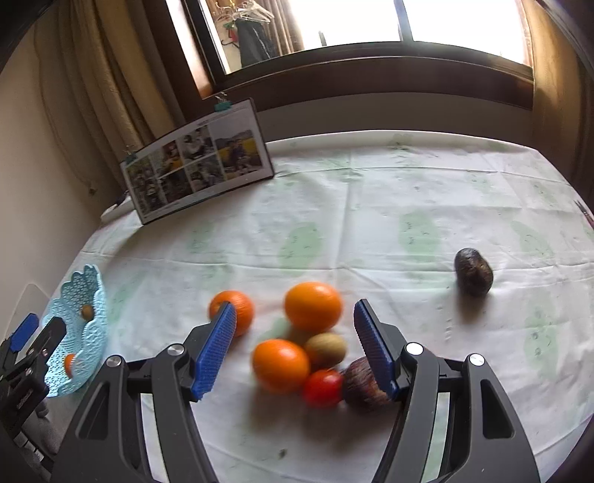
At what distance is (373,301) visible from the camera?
17.3cm

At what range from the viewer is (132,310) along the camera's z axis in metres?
0.233

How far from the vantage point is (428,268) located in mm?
178

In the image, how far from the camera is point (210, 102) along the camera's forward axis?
0.667 m

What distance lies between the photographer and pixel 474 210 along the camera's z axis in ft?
0.679

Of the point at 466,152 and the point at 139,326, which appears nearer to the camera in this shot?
the point at 139,326

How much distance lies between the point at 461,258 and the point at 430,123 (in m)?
0.599

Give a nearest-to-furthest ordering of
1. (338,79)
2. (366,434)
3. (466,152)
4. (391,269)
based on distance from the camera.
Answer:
(366,434) → (391,269) → (466,152) → (338,79)

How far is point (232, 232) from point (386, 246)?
0.623 ft

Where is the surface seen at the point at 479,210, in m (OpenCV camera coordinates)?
(0.221, -0.041, 0.204)

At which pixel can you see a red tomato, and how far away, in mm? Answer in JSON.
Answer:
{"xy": [322, 388], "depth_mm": 118}

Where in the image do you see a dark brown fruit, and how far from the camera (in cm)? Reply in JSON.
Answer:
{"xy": [360, 386], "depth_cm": 10.4}

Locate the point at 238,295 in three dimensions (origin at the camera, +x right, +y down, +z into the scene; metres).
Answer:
(-0.047, 0.041, 0.181)

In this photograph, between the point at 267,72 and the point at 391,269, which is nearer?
the point at 391,269

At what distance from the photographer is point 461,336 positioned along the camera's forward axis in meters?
0.126

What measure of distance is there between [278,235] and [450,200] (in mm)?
216

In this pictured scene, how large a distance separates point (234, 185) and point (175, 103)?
64.9cm

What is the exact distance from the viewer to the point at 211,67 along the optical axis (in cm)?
65.1

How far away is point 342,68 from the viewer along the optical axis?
0.505m
